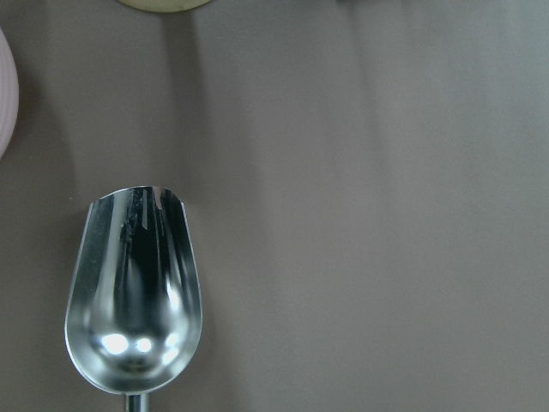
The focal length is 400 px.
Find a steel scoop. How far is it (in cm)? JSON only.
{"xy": [134, 318], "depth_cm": 28.2}
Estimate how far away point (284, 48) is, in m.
0.315
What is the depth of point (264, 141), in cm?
31.8
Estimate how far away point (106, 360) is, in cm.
28.1
